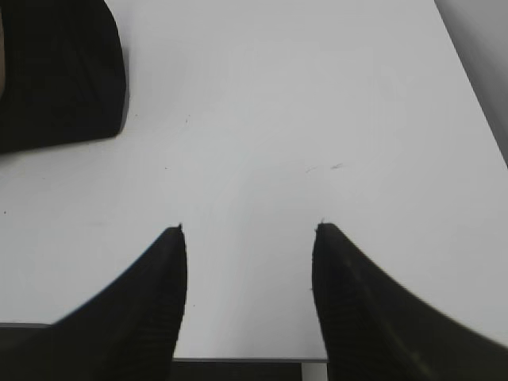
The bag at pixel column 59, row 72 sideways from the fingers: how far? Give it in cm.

Left by 16.6 cm.

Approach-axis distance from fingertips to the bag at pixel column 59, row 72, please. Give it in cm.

26.2 cm.

